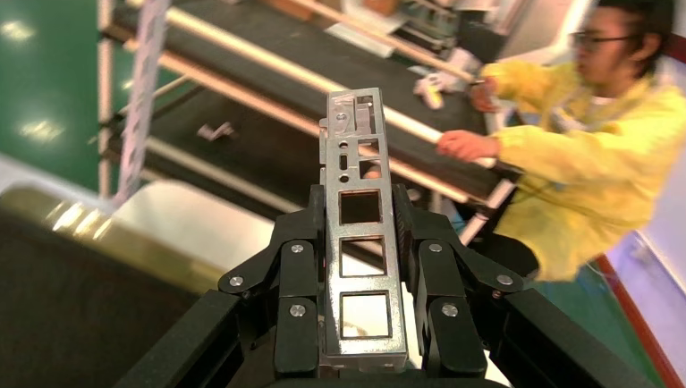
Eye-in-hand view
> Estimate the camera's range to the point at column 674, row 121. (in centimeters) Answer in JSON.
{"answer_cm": 110.0}
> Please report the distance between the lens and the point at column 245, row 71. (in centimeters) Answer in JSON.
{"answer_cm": 99.9}
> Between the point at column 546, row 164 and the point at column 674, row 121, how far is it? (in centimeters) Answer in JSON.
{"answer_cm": 42.3}
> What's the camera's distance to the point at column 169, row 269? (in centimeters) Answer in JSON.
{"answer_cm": 44.9}
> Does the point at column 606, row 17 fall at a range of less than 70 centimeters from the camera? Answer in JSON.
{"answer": false}
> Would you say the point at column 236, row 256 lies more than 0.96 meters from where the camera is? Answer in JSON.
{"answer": false}
